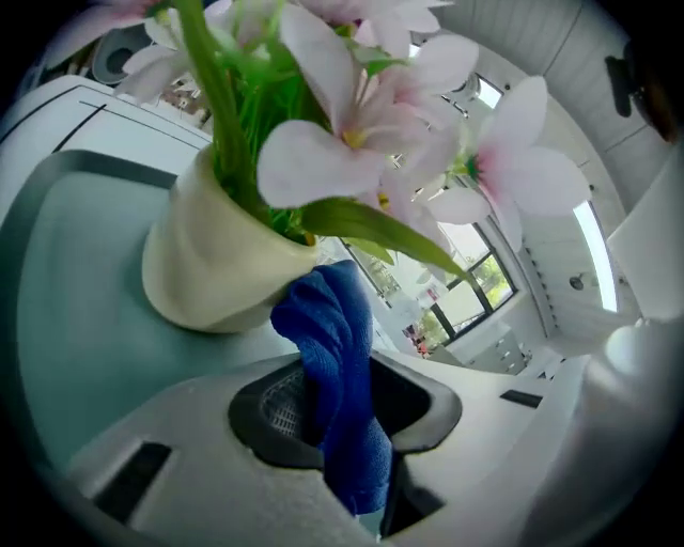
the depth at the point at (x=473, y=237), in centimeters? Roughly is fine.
221 centimeters.
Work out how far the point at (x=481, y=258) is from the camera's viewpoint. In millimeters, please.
2146 millimeters.
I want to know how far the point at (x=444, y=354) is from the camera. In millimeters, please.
1605 millimeters.
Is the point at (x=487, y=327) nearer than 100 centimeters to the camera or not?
No.
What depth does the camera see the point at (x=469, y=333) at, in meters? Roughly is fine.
2.13 meters.
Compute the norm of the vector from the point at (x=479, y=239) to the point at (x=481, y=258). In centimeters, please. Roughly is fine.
31 centimeters.
